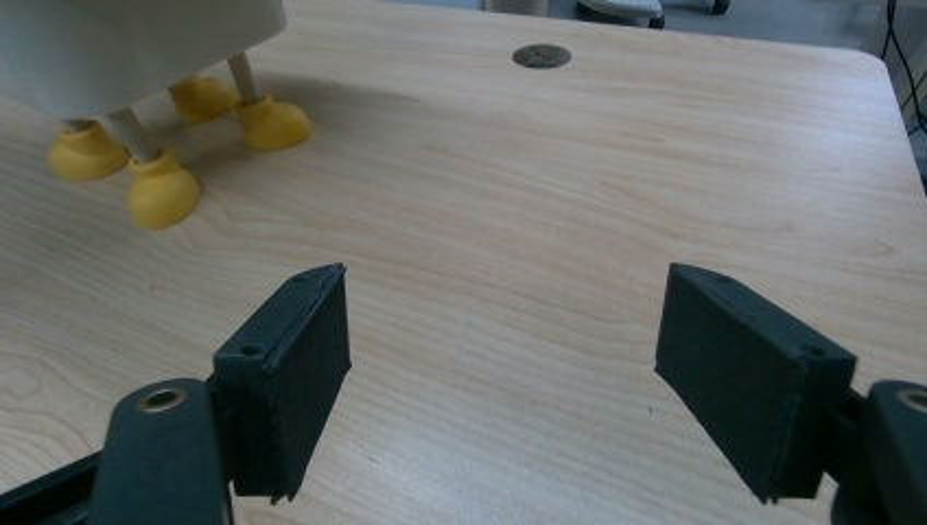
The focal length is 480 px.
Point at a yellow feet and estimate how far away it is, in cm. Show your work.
Location: (165, 189)
Edge pixels: (153, 163), (173, 223)
Apparent span = √((173 − 153)² + (223 − 163)²) = 63 px
Actual span ≈ 3.5 cm
Depth = focal length × actual span / apparent span = 480 × 3.5 / 63 = 26.7 cm
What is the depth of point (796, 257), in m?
0.230
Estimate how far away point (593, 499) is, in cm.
16.0
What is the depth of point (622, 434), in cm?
17.5
